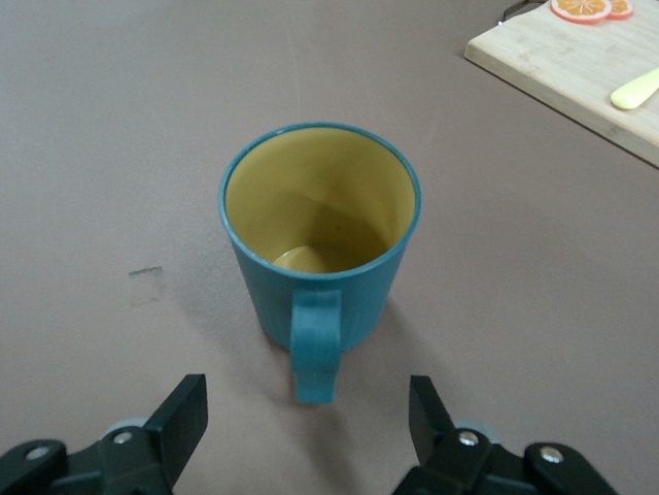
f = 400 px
to bring the cutting board near 568,64 to the cup near 321,196, closer to camera or farther from camera? closer
The cutting board near 568,64 is the destination. Which way should the cup near 321,196 be pushed: left or right? right
quick one: in the image, would the cutting board near 568,64 go down or up to get to the cup near 321,196? down
